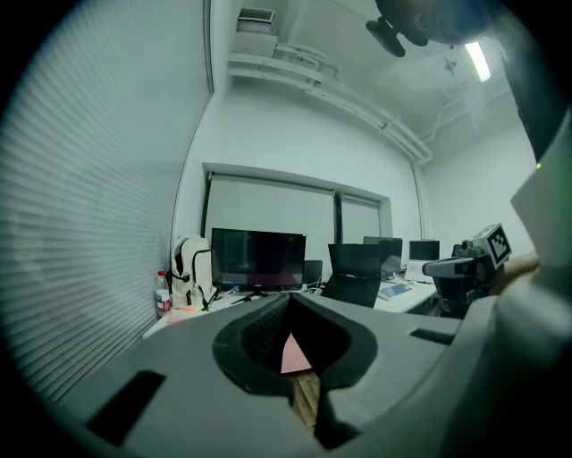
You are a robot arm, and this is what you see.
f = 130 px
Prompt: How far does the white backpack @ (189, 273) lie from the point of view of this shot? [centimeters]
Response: 58.1 centimeters.

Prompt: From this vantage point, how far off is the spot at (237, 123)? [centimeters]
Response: 110.8 centimeters.

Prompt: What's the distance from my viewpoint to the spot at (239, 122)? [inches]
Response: 44.0 inches.

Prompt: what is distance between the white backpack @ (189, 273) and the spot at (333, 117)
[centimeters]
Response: 226.0 centimeters.

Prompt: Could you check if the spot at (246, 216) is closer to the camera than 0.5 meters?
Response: No.

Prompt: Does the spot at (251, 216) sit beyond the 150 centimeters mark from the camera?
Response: No.

